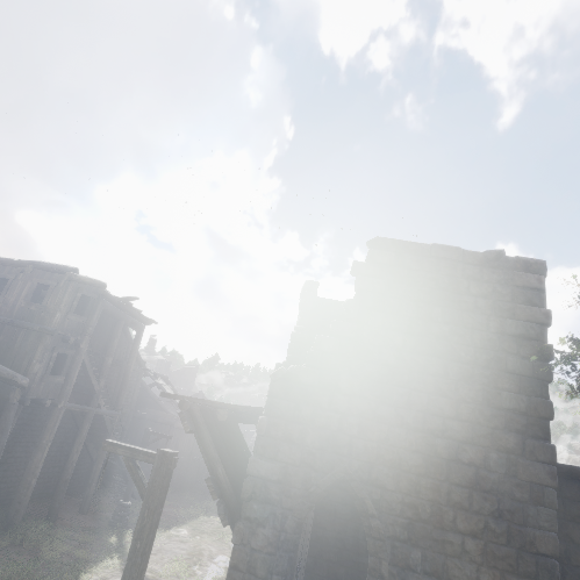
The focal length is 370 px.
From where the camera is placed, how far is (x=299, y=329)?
1280 cm

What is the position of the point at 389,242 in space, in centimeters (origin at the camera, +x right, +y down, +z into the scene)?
(258, -122, 972)

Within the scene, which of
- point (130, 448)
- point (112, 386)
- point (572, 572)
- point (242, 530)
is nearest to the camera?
point (130, 448)

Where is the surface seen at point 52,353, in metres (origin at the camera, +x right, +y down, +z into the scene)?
(-10.39, 2.83, 15.94)

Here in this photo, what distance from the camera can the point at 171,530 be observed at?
66.6 ft

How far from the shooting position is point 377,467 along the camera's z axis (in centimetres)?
790

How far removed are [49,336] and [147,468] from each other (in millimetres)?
15971

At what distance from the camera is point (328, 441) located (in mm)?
8110

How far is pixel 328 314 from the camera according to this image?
14882 mm

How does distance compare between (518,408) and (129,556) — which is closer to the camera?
(129,556)

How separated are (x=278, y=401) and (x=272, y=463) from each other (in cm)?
126

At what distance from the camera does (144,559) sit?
6310 mm

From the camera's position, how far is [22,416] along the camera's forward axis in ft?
56.4

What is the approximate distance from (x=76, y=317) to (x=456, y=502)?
16.6 meters

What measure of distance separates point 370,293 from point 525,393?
391cm

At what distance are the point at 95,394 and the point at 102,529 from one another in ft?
20.9

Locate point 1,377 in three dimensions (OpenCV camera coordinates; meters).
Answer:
(-10.46, 3.18, 13.14)

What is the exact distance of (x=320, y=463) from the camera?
7969 millimetres

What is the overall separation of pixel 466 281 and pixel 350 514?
8551mm

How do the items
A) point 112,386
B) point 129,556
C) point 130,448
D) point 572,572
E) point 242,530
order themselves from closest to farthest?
point 129,556
point 130,448
point 242,530
point 572,572
point 112,386

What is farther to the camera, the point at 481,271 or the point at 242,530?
the point at 481,271

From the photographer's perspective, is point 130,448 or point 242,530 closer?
point 130,448

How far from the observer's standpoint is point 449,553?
289 inches
